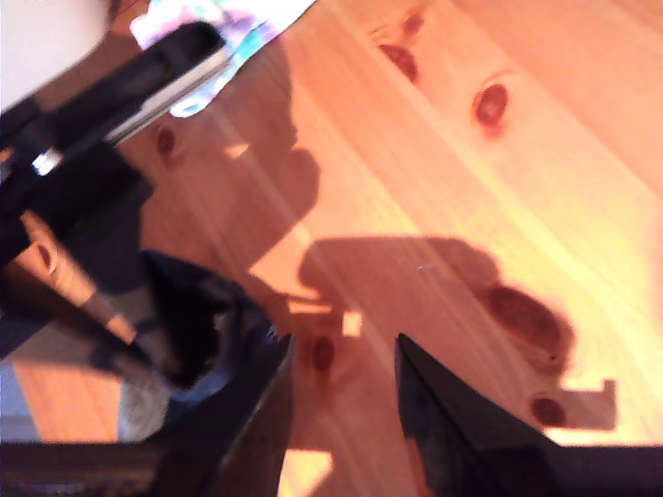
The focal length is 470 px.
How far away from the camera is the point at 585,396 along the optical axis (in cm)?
20.2

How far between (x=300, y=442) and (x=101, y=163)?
0.505 feet

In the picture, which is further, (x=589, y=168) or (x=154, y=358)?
(x=589, y=168)

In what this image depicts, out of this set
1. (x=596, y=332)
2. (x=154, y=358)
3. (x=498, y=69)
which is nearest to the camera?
(x=154, y=358)

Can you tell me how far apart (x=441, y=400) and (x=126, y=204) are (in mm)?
97

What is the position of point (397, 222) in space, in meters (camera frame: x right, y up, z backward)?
(0.030, 0.013, -0.240)

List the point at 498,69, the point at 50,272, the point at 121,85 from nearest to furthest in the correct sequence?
the point at 121,85 → the point at 498,69 → the point at 50,272

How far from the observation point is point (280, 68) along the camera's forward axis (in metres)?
0.279

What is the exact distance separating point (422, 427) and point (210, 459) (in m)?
0.051

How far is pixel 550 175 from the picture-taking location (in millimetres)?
229

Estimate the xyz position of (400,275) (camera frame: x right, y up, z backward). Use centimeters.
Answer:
(3.1, -1.4, -23.2)

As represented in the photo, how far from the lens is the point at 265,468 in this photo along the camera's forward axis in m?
0.098

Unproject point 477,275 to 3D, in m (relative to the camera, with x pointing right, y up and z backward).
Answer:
(0.066, -0.013, -0.224)

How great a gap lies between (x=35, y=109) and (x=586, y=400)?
0.225 meters

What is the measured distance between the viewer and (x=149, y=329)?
0.519 feet

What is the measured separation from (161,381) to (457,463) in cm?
12.1

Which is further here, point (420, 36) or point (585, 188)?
point (420, 36)

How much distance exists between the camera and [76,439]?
0.813 feet

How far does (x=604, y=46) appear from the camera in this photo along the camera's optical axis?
9.42 inches

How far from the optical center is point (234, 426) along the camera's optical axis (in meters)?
0.083

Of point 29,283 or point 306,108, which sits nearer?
point 29,283

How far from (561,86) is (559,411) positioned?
15.7 cm

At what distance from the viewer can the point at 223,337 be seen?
0.180 m
